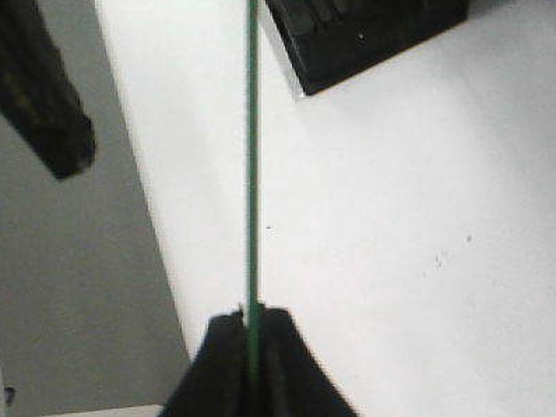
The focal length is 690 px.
Looking at the spot at pixel (x=232, y=73) and the spot at pixel (x=542, y=161), the camera sits closer to the spot at pixel (x=542, y=161).
The nearer to the camera, of the spot at pixel (x=432, y=85) and the spot at pixel (x=227, y=413), is the spot at pixel (x=227, y=413).
Of the spot at pixel (x=45, y=158) and the spot at pixel (x=410, y=63), nearest the camera position is the spot at pixel (x=45, y=158).
Relative to the camera, the spot at pixel (x=401, y=244) sits at a depth of 32.0 centimeters.
